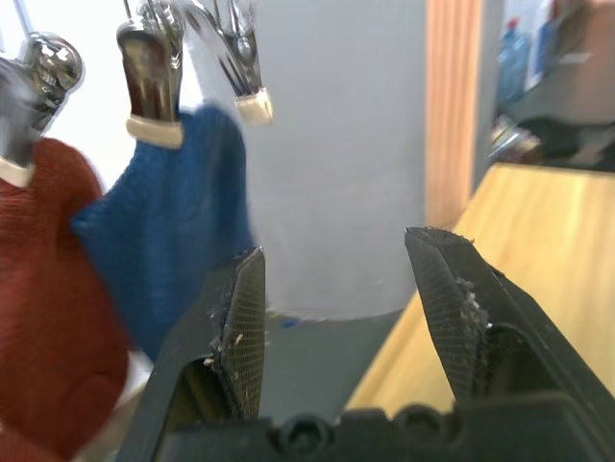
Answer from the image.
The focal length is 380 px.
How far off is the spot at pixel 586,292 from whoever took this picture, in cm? 30.2 cm from the camera.
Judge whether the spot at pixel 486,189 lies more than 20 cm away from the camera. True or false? True
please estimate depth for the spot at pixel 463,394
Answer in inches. Close to 2.8 in.
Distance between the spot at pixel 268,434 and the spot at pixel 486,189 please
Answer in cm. Around 45.1 cm, point to point.
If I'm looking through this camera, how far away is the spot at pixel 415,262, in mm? Roughly 99 mm from the viewpoint.
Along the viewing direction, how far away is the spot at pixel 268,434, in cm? About 5.6 cm.
